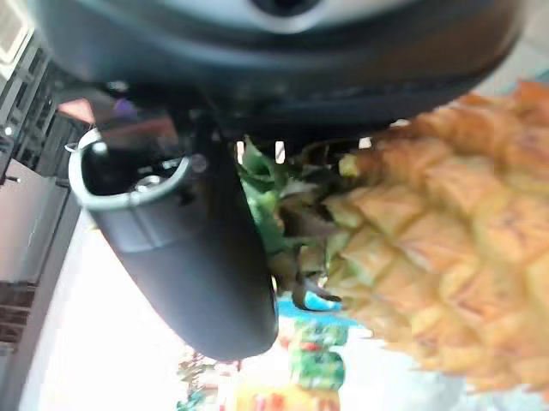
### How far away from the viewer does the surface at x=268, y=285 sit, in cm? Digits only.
9.5

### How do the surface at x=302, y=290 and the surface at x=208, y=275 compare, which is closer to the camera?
surface at x=208, y=275

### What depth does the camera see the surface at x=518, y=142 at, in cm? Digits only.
6.9

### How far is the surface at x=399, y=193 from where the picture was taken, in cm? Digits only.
7.7

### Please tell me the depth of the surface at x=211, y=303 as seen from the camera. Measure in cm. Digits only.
8.0

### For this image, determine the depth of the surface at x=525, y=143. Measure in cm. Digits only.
6.8

